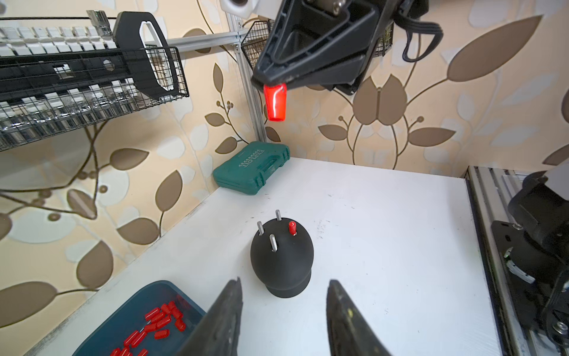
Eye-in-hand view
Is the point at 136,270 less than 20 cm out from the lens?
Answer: No
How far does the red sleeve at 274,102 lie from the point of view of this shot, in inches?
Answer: About 5.0 in
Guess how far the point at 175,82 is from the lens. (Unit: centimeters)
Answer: About 40.3 cm
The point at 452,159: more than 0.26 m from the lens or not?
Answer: Yes
